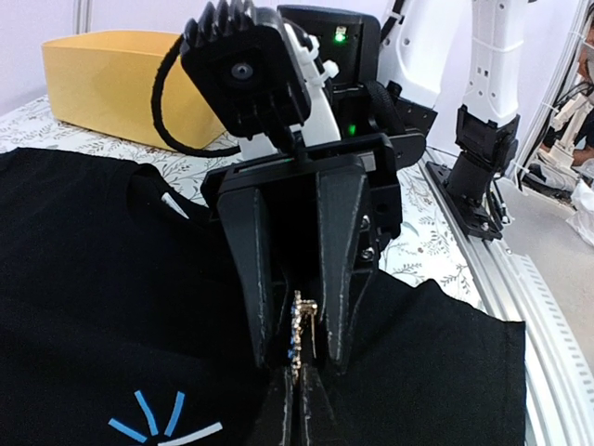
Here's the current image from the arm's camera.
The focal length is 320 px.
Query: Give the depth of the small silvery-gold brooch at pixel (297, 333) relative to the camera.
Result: 9.7 centimetres.
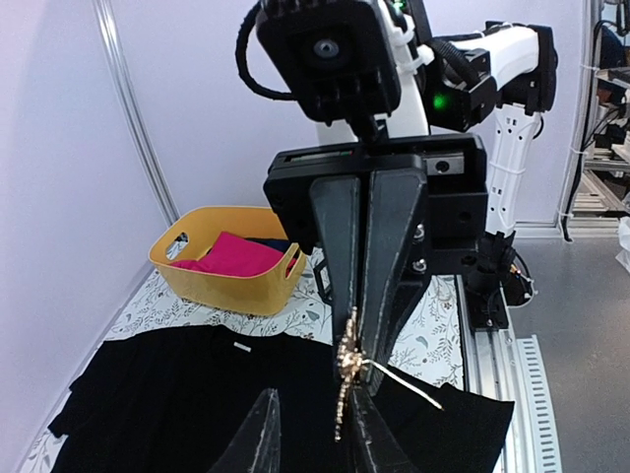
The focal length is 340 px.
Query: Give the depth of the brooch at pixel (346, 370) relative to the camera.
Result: 8.7 centimetres.
